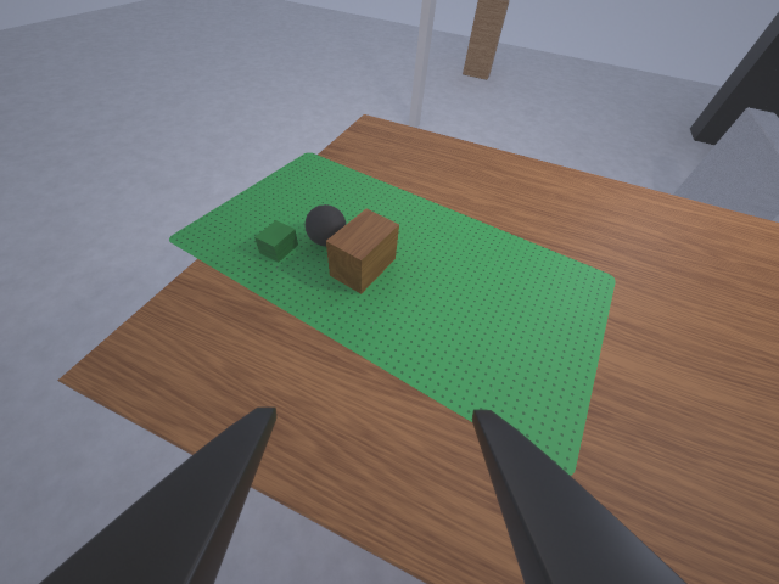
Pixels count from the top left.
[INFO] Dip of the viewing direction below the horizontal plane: 51°
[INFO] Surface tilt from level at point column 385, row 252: 90°
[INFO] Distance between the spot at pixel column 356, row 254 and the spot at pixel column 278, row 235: 0.128 m
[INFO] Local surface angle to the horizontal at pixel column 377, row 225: 0°
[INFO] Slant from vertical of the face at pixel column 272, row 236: 89°
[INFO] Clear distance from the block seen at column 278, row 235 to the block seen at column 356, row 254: 0.071 m
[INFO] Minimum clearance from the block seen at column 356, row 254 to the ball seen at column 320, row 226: 0.018 m
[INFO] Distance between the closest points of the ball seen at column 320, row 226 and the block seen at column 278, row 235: 0.013 m
